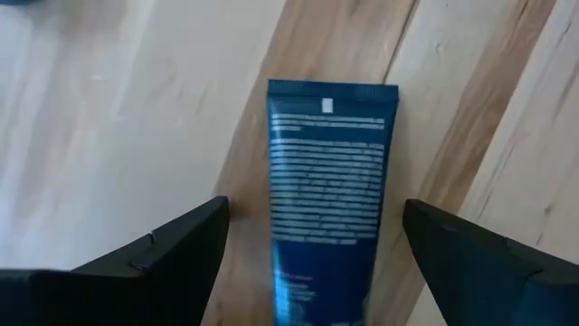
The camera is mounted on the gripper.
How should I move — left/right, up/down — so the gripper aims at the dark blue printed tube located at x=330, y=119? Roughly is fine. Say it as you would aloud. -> zero centimetres right; four centimetres up
